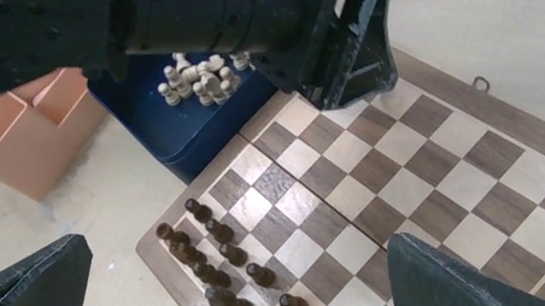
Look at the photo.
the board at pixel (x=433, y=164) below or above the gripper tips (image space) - above
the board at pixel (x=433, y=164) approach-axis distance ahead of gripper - 18cm
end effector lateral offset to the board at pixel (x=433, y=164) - 15cm right
